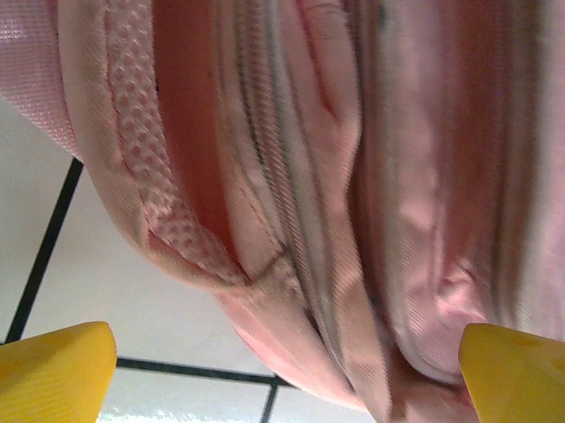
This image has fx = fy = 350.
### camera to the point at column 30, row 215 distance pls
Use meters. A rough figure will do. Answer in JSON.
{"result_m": 0.11}

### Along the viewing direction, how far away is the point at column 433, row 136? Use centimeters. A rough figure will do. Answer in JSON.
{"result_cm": 11}

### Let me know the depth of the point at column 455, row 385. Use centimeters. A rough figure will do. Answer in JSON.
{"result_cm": 14}

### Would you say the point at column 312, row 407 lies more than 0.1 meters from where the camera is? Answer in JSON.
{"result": true}

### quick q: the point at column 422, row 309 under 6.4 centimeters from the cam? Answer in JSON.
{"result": false}

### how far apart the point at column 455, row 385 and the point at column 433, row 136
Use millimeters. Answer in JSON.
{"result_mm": 97}

